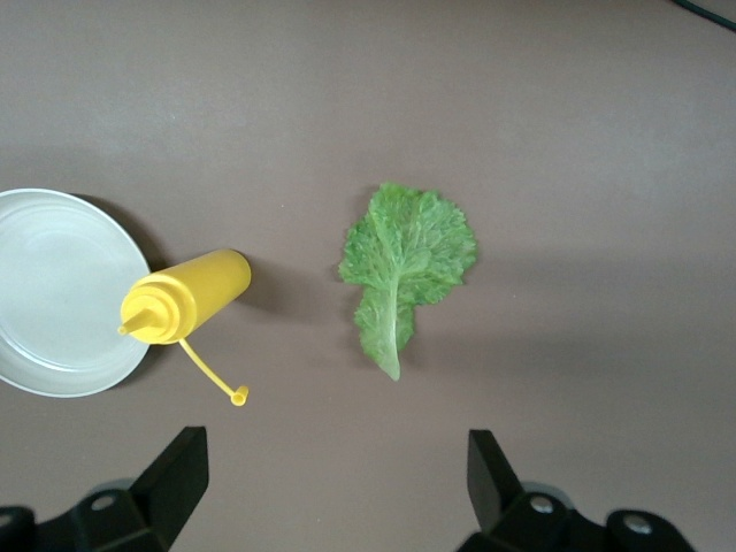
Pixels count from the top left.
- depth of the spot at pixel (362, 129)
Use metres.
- 0.396 metres.
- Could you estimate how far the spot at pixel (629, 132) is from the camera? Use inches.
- 15.5 inches.
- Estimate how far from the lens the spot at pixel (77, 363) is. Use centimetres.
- 43.7 centimetres.
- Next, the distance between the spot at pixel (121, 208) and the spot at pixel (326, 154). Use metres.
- 0.199 metres.
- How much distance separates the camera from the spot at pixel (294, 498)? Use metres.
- 0.477 metres.
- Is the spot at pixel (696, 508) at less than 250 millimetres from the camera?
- No.
